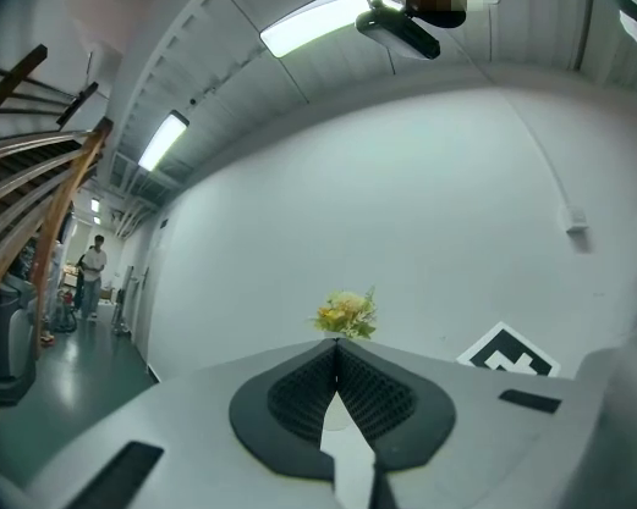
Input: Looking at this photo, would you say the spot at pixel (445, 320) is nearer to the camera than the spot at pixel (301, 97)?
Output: Yes.
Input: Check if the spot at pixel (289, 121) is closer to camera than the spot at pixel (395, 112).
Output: No.
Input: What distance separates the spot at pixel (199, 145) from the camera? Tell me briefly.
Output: 6.3 ft, roughly.
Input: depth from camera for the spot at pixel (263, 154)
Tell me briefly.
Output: Depth: 4.5 ft.
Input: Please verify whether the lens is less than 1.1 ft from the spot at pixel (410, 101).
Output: No.
